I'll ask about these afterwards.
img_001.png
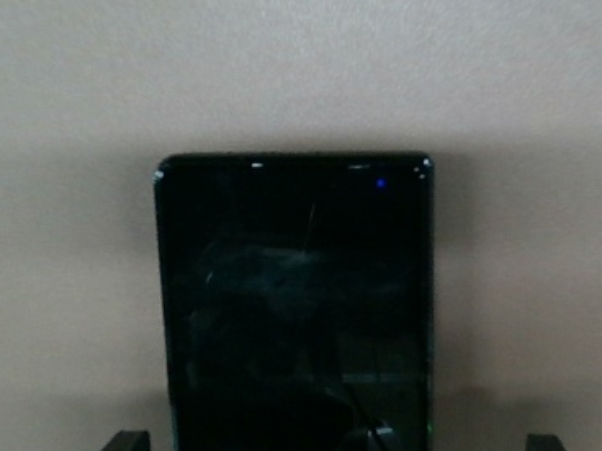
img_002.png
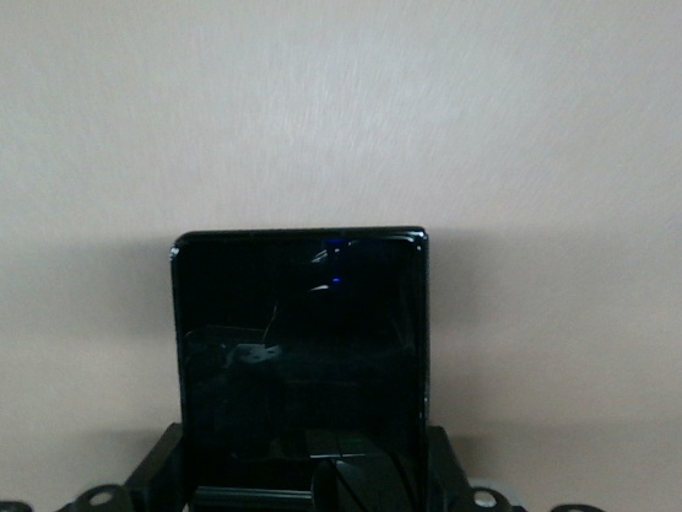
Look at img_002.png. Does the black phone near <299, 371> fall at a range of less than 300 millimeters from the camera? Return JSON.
{"value": true}
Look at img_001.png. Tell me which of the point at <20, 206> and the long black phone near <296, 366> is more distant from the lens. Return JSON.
{"value": "point at <20, 206>"}
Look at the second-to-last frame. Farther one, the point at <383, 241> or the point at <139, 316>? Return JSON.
{"value": "point at <139, 316>"}
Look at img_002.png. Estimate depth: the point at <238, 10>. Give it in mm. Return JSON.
{"value_mm": 135}
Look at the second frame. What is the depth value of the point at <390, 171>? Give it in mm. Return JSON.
{"value_mm": 140}
